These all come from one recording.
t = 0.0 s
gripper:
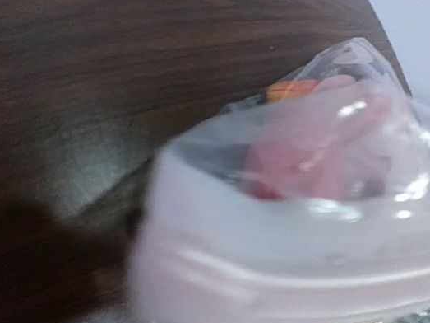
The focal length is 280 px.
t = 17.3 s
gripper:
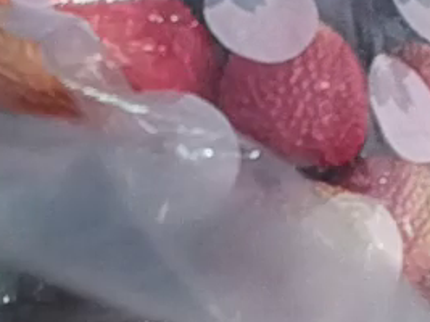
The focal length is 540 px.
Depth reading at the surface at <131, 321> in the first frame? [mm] 125
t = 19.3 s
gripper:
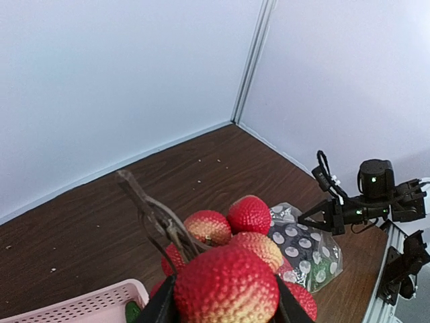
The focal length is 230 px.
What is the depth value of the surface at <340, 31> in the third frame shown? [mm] 519
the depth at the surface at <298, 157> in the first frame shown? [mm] 159
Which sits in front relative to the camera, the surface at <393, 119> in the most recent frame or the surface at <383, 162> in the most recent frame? surface at <383, 162> in the most recent frame
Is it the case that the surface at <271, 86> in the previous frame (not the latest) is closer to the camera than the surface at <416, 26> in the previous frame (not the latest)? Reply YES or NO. YES
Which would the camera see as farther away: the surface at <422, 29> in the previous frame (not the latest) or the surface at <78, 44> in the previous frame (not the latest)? surface at <422, 29> in the previous frame (not the latest)
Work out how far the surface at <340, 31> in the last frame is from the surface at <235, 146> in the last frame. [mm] 505
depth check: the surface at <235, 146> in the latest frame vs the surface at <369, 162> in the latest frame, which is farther surface at <235, 146> in the latest frame
